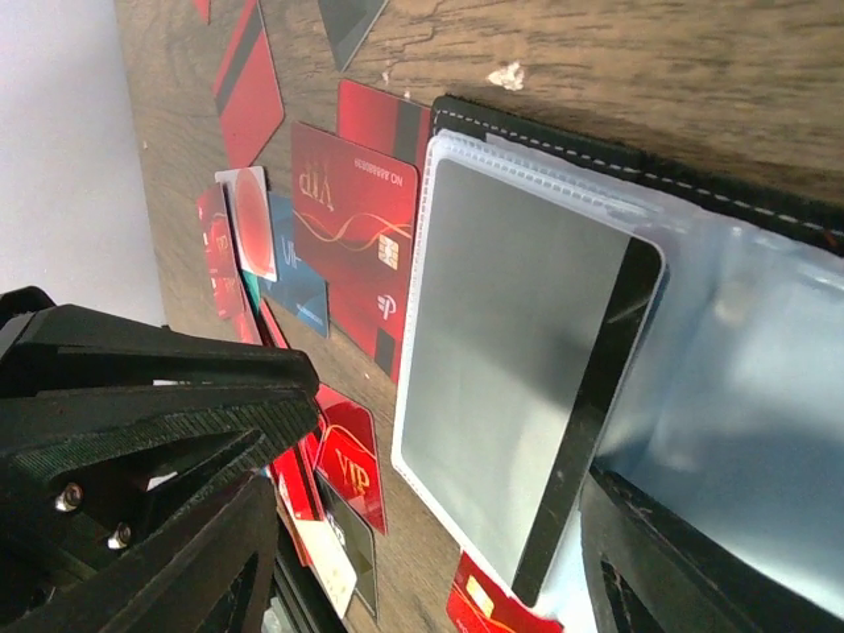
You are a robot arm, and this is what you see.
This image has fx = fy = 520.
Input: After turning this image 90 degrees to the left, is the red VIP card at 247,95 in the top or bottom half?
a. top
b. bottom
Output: b
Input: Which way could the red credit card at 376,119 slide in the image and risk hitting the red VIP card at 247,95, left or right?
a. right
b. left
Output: b
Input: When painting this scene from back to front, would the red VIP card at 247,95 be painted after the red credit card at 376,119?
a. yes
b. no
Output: b
